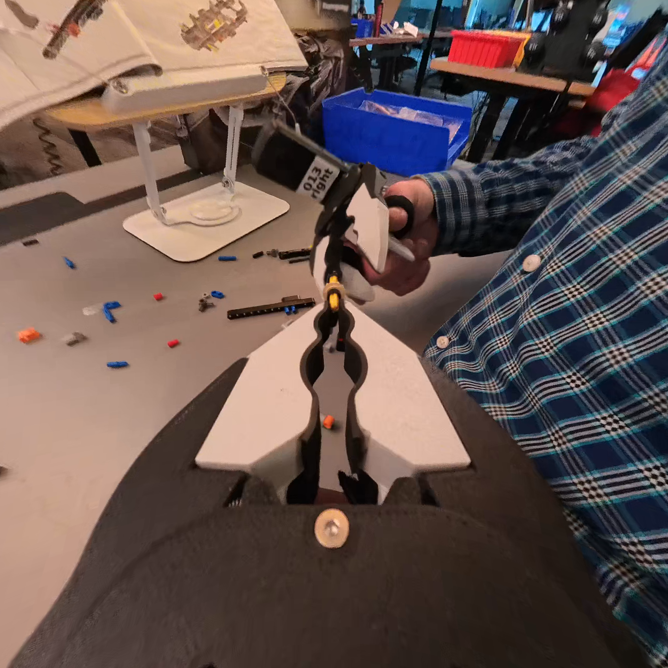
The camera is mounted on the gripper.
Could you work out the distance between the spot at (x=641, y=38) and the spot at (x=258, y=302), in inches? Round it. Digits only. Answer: 139
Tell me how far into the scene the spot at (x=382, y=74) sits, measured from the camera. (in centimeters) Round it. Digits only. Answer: 322
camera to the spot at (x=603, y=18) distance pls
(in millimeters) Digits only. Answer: 1174
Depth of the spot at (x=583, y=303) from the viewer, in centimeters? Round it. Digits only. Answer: 13
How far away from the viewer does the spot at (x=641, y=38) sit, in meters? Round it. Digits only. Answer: 2.01
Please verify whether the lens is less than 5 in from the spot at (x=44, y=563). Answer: no
